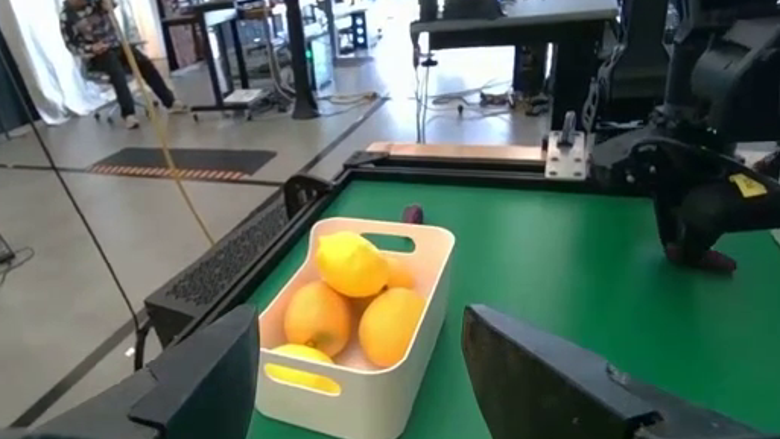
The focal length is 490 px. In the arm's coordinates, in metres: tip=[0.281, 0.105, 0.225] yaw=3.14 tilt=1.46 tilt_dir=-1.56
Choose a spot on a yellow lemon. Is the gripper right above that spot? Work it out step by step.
Yellow lemon: at (286, 374)
Where the gripper would land: below the picture
Offset right in the picture ≈ -0.054 m
Offset up in the picture ≈ 0.181 m
Picture right, in the arm's axes = (cos(yaw), sin(yaw)) = (cos(3.14), sin(3.14)) = (-1.000, 0.002)
Picture up, in the arm's axes = (-sin(yaw), cos(yaw)) = (-0.002, -1.000)
Move = offset right × picture right + offset up × picture up = -0.054 × (-1.000, 0.002) + 0.181 × (-0.002, -1.000) = (0.054, -0.181) m
Target = tip + move = (0.281, 0.105) + (0.054, -0.181) = (0.335, -0.076) m
Distance to move = √(0.054² + (-0.181)²) = 0.189 m
Lined up (within 0.02 m)? 0.189 ≥ 0.02, so no
